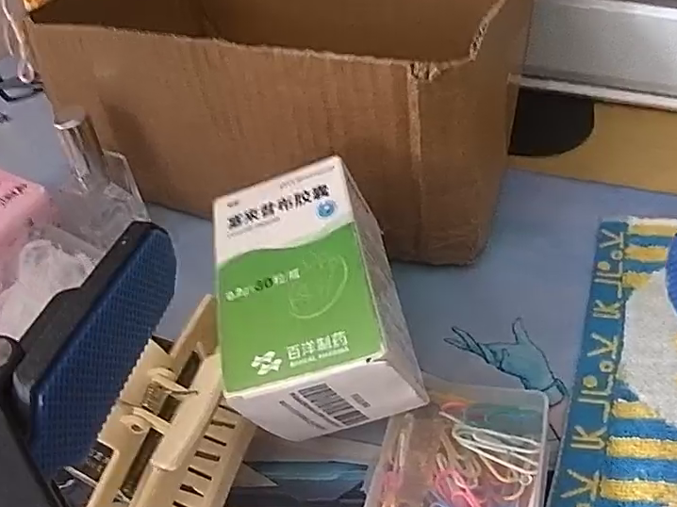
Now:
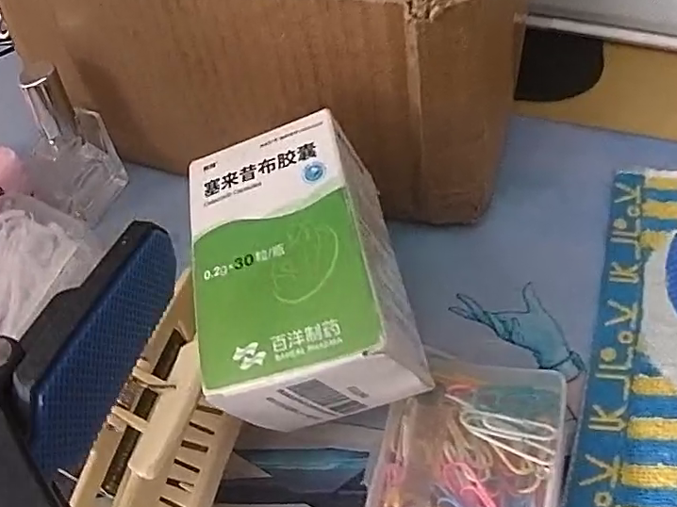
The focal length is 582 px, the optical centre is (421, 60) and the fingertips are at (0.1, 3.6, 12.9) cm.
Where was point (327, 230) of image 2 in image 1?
[337, 259]
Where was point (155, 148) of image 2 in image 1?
[177, 190]
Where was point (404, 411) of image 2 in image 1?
[401, 425]
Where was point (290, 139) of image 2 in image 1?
[306, 181]
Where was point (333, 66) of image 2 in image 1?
[345, 119]
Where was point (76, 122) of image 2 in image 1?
[104, 163]
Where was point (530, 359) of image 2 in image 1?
[517, 384]
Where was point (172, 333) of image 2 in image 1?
[194, 348]
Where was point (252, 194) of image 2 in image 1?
[271, 227]
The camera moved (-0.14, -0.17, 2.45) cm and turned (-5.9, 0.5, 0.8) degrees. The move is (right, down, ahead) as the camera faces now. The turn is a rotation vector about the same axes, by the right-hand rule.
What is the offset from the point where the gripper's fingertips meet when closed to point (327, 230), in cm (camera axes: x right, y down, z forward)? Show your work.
In image 1: (337, 259)
Lens distortion: too large to triangulate
Depth ≈ 13.7 cm
Right of the camera ≈ -2.3 cm
Down from the camera ≈ 4.2 cm
From the fingertips = (right, down, depth) − fingertips = (-2.3, 4.2, 13.7) − (0.1, 3.6, 12.9) = (-2.4, 0.6, 0.8) cm
If I closed now, would that point be between the fingertips? maybe
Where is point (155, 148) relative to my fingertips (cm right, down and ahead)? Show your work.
In image 1: (177, 190)
Lens distortion: noticeable, but triangulation still works here
Without the rotation = (177, 190) rotated by (5.9, -0.5, -0.8) degrees = (177, 132)
Disparity in x = 177 − 155 = 22 px
Pixels from centre = 177 − 421 = -244 px
Depth = (focal length × move right − pixels from centre × move ahead) / disparity = (582 × (-0.14) − (-244) × 2.45) / 22 = (-81.48 − (-597.8)) / 22 = 516.32 / 22 = 23.5 cm
Right of the camera ≈ -11.7 cm
Down from the camera ≈ 3.9 cm
From the fingertips = (right, down, depth) − fingertips = (-11.7, 3.9, 23.5) − (0.1, 3.6, 12.9) = (-11.8, 0.3, 10.6) cm
If I closed now, would that point be between the fingertips? no
